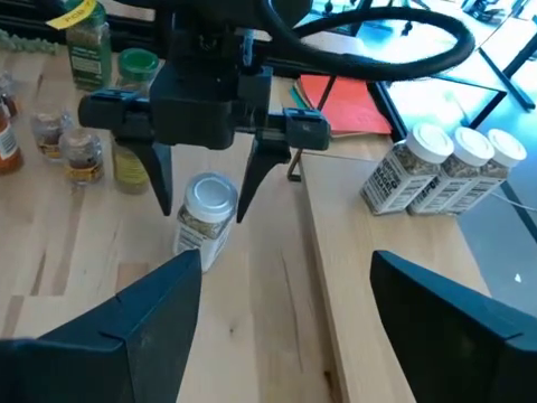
Which direction, right or left, would you tug the green-lidded jar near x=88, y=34 to get it farther from the middle of the image?
Answer: Left.
If some code reports x(the white lid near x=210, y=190) > x(the green-lidded jar) for this photo, which way across the image, right or left, does its x-axis run?
Answer: Right.
